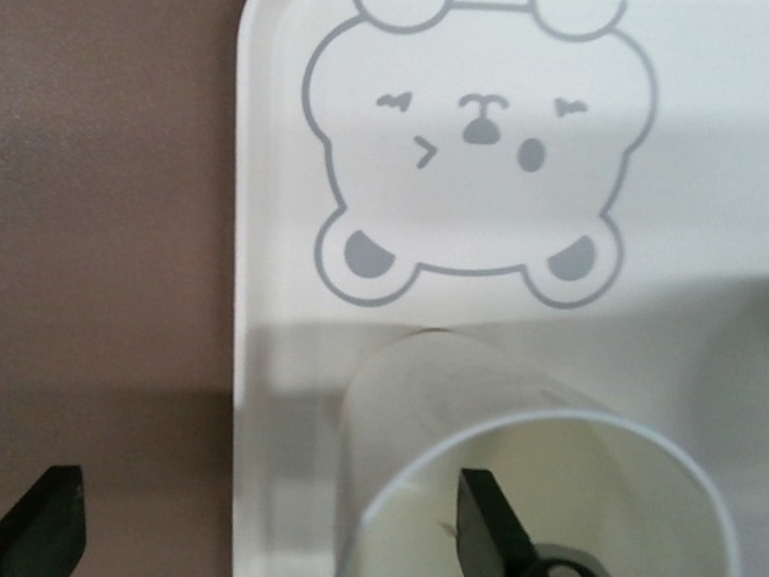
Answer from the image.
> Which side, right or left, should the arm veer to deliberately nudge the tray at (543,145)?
Right
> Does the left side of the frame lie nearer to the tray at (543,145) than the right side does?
No
